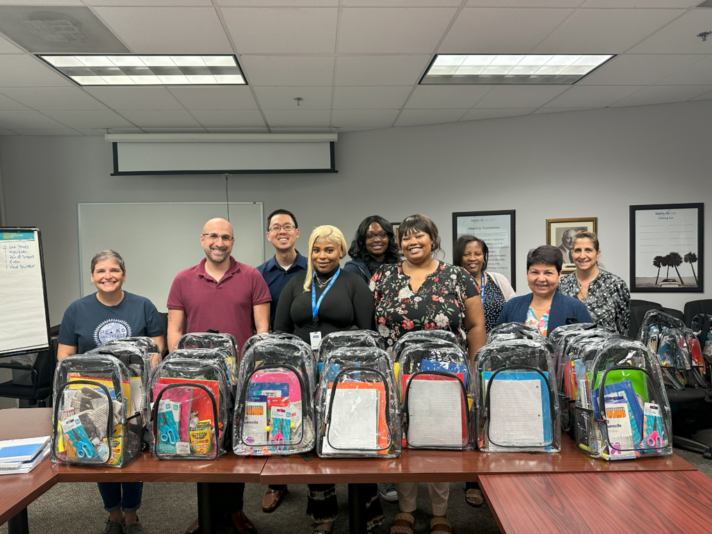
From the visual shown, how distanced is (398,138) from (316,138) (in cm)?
93

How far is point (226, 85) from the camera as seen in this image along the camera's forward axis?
4.04m

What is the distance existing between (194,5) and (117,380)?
2.18 metres

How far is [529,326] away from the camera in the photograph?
84.5 inches

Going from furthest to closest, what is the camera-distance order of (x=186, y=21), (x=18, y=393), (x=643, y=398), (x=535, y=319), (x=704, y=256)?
(x=704, y=256) > (x=18, y=393) > (x=186, y=21) > (x=535, y=319) > (x=643, y=398)

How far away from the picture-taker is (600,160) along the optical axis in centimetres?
517

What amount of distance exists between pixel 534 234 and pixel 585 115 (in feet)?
4.39

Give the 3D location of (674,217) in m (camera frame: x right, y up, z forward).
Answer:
(3.24, 0.50, 5.02)

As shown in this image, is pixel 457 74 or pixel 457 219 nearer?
pixel 457 74

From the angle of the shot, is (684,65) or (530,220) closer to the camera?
(684,65)

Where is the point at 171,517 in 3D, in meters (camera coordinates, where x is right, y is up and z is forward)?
(-1.01, -1.37, 2.69)

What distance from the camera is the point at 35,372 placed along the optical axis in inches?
149

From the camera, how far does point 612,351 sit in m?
1.55

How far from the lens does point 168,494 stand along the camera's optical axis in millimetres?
2957

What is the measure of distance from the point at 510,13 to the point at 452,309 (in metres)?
1.91

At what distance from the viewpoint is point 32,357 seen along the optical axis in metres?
4.05

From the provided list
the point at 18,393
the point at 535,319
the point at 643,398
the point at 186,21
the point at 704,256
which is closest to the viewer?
the point at 643,398

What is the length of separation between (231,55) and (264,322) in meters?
2.02

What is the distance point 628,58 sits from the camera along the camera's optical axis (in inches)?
146

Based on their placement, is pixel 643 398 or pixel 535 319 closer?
pixel 643 398

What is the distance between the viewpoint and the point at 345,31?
312 centimetres

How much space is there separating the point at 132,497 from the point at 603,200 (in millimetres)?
4976

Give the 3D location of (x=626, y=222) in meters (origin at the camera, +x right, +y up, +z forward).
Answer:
(2.82, 0.46, 5.15)
